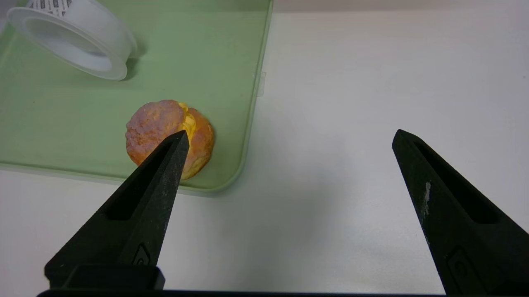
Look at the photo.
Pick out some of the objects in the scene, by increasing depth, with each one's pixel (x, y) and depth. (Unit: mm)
- brown bread bun: [153, 122]; 223 mm
- white plastic cup: [88, 37]; 250 mm
- green tray: [207, 55]; 310 mm

